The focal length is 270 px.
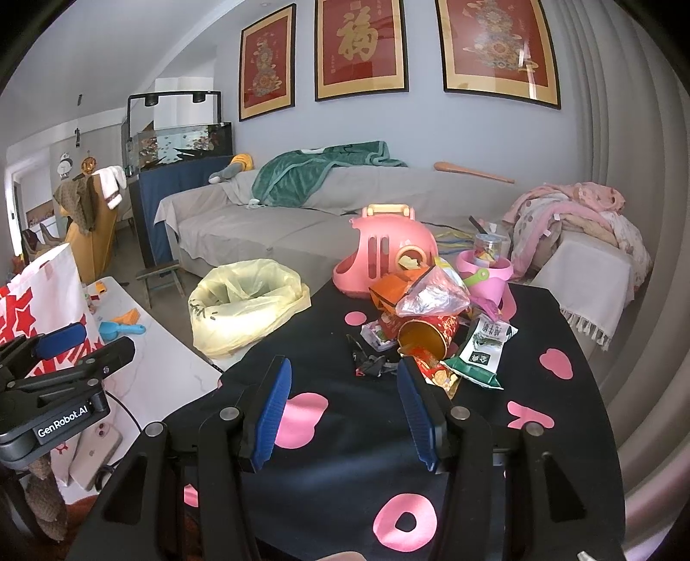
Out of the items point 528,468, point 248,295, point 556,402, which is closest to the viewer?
point 528,468

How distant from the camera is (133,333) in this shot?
22.00 inches

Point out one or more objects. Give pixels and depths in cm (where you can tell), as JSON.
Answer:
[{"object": "pink toy carrier", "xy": [388, 255], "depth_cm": 46.4}, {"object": "phone", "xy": [94, 453]}, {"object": "pink bucket", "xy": [493, 272], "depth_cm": 40.4}, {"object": "yellow bag", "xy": [245, 302], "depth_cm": 44.2}]

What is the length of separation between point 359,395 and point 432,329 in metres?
0.124

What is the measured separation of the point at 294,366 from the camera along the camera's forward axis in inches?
14.16

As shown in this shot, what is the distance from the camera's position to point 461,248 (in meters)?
0.907

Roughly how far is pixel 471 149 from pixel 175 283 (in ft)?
6.725

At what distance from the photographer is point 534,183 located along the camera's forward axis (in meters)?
1.078

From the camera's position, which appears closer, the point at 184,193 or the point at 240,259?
the point at 240,259

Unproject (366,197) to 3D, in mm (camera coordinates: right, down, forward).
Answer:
(130, -543, 1448)

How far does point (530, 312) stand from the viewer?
0.437 meters

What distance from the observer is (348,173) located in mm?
1469

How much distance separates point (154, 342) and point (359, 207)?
4.170 ft

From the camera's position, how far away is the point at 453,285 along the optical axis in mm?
324

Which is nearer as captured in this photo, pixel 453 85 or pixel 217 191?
pixel 453 85

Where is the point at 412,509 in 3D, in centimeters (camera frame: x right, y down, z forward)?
(6.1, 19.0, 16.9)

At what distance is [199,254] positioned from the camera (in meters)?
1.510

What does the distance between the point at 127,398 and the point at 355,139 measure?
1.793m
